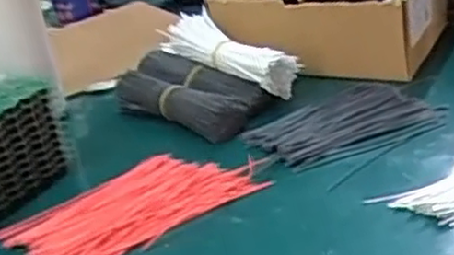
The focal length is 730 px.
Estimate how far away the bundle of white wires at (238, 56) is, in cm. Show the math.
Edges: (158, 30), (292, 84)
Physical size ≈ 14.8 cm
Size in the image = √((292 - 158)² + (84 - 30)²) = 144 px
Distance from the camera = focal length × physical size / size in the image = 730 × 14.8 / 144 = 75.0 cm
